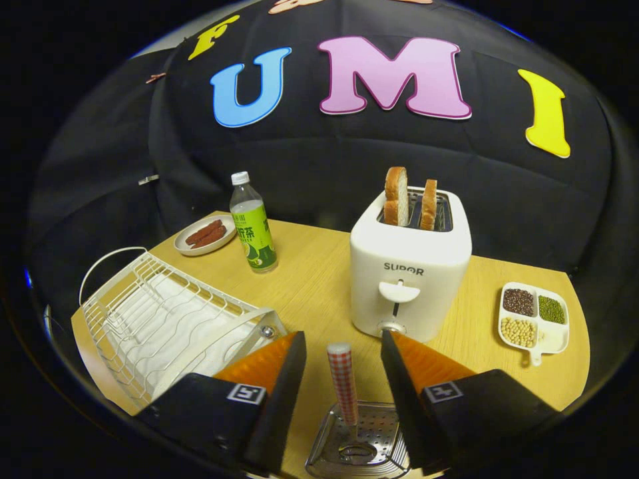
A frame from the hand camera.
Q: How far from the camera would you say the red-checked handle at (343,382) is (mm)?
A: 107
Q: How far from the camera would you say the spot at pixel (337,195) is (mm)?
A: 570
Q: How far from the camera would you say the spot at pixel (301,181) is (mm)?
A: 591
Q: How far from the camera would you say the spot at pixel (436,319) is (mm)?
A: 201
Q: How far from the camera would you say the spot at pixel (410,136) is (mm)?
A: 407
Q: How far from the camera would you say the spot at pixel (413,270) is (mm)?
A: 175
